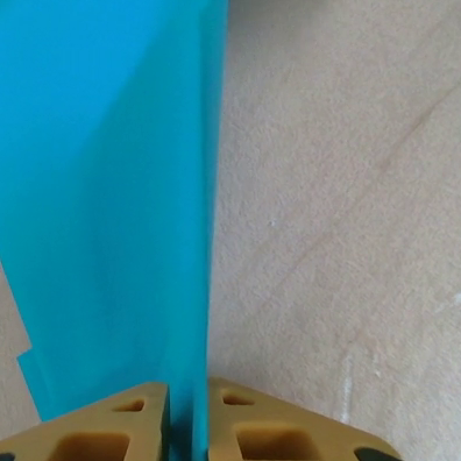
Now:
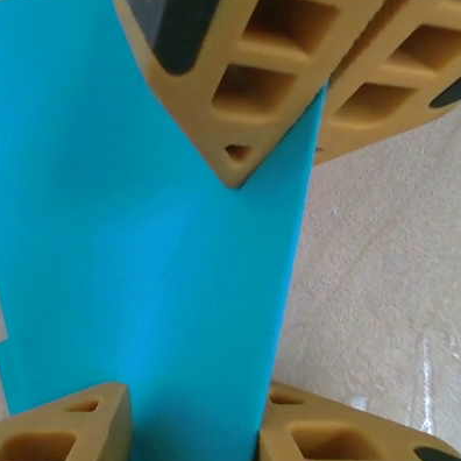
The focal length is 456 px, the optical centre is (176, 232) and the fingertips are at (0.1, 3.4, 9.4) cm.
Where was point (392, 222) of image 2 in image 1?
[329, 235]
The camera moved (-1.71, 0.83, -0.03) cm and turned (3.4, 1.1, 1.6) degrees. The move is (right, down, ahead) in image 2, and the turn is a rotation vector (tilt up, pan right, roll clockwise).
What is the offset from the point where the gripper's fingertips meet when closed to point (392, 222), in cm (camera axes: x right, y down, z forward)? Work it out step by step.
Same point in image 1: (329, 235)
Lens distortion: small
Corrected for the turn = (329, 235) rotated by (-3.4, -1.1, -1.6) degrees = (320, 258)
Shift in x = 320 - 392 = -72 px
Pixels from centre = 320 - 176 = 144 px
Depth = (focal length * move right - pixels from centre * move ahead) / shift = (456 * (-1.71) - 144 * (-0.03)) / (-72) = (-779.76 - (-4.32)) / (-72) = -775.44 / (-72) = 10.8 cm
Right of the camera = (x - centre x) * depth / focal length = (392 - 176) * 10.8 / 456 = 5.1 cm
Down from the camera = (y - centre y) * depth / focal length = (222 - 232) * 10.8 / 456 = -0.2 cm
From the fingertips = (right, down, depth) - fingertips = (5.1, -0.2, 10.8) - (0.1, 3.4, 9.4) = (5.0, -3.6, 1.4) cm
Between the fingers? no
